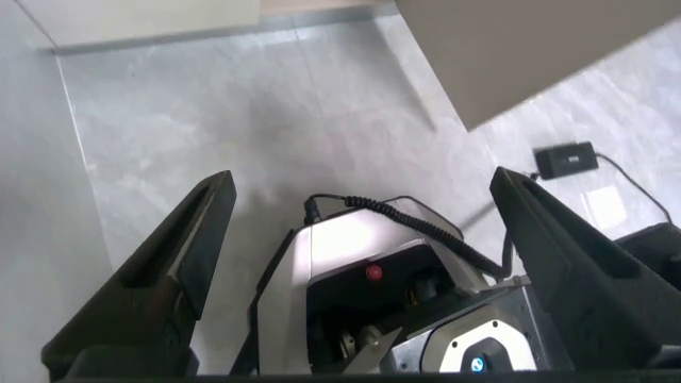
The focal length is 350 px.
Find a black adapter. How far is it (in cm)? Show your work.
Position in the image: (563, 160)
Edges: (562, 145), (569, 175)
Apparent span = √((569 - 562)² + (175 - 145)²) = 31 px
Physical span ≈ 10.2 cm
Distance = focal length × physical span / apparent span = 350 × 10.2 / 31 = 115.2 cm
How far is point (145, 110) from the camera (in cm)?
80.7
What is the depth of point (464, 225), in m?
1.03
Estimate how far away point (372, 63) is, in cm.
100.1
